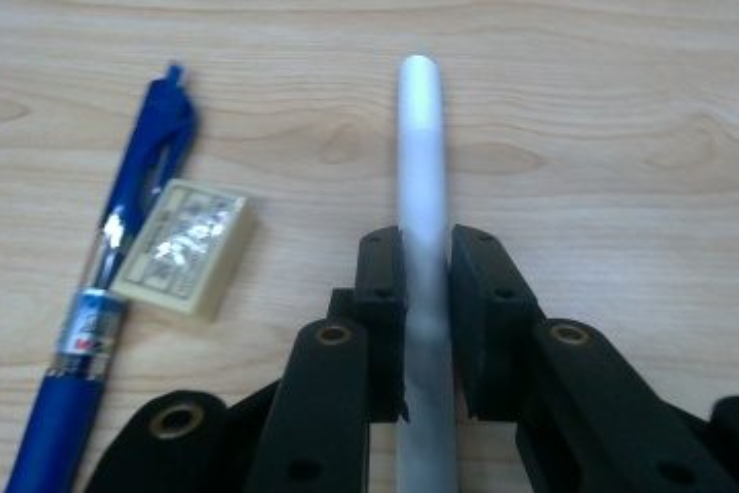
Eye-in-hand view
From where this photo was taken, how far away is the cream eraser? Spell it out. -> Eleven centimetres
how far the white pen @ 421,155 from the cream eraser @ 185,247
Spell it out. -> Six centimetres
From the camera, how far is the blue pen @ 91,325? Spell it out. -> Ten centimetres
